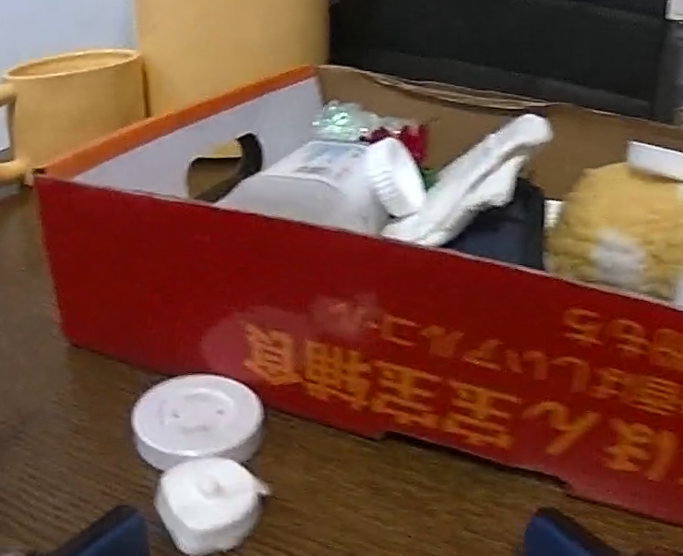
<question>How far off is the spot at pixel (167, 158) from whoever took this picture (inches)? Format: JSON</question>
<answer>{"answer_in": 11.4}</answer>
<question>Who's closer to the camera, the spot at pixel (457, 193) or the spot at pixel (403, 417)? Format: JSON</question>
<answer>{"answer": "spot at pixel (403, 417)"}</answer>
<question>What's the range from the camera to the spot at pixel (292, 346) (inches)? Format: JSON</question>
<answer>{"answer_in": 8.1}</answer>
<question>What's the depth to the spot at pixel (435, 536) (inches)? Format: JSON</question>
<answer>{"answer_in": 7.0}</answer>
